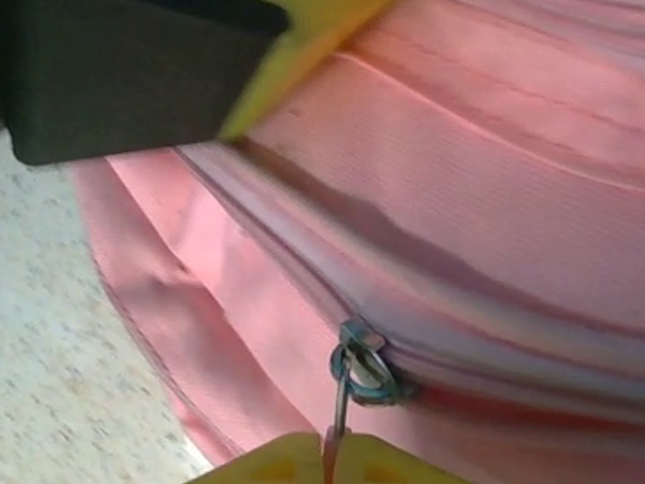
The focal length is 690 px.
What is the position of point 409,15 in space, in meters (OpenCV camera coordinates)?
(0.015, -0.038, 0.115)

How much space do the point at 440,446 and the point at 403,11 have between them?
7.3 cm

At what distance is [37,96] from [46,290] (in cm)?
22.6

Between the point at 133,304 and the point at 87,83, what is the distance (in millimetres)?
85

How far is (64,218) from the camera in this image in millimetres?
302

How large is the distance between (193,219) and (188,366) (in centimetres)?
3.4

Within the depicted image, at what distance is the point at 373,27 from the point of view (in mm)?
118

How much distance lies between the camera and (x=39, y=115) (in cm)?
10.3

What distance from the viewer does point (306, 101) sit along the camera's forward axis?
0.12 metres

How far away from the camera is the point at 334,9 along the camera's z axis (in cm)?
10.3

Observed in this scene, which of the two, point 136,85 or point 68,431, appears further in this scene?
point 68,431

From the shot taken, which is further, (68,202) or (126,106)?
(68,202)

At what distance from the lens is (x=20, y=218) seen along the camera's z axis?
315 millimetres

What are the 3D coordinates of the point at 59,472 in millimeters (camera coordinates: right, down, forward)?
(-111, 97, 292)

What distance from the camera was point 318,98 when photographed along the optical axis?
0.402ft

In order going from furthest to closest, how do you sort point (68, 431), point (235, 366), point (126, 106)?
1. point (68, 431)
2. point (235, 366)
3. point (126, 106)

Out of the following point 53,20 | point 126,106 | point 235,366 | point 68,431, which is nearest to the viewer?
point 53,20

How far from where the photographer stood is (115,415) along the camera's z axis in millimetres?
282

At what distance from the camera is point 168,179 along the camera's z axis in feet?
0.53

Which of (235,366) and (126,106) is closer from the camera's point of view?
(126,106)

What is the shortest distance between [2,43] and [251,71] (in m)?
0.03

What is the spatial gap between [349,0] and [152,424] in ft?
0.70

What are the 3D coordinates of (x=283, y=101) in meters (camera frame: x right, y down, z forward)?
(-0.007, -0.026, 0.125)
